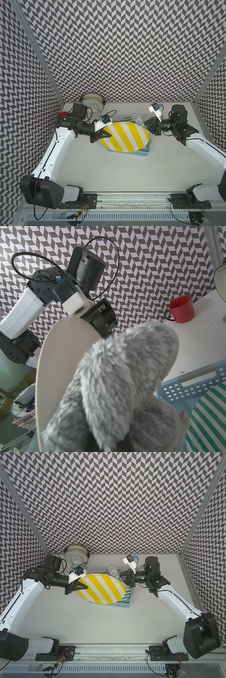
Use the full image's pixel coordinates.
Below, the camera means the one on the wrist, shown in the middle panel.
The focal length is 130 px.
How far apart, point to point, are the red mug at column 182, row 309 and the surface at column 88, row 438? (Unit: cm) About 61.2 centimeters.
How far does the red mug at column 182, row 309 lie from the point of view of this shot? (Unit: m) About 0.571 meters.
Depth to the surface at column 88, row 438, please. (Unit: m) About 0.062 meters.
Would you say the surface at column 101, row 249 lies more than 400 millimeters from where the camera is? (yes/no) Yes.
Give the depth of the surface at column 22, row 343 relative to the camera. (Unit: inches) About 14.0 inches.
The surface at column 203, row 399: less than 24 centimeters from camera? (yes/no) No.
